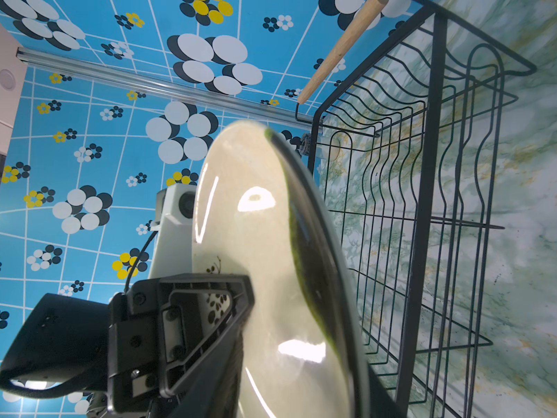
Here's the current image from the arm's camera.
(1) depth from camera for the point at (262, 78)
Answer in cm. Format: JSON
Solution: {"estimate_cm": 71.1}
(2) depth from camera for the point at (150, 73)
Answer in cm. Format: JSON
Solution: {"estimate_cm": 73.9}
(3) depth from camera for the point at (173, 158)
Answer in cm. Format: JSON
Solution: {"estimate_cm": 79.2}
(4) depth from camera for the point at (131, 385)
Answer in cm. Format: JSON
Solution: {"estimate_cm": 14.7}
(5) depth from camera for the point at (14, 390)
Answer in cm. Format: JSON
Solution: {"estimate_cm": 16.2}
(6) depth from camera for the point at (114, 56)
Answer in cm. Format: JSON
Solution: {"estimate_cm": 68.3}
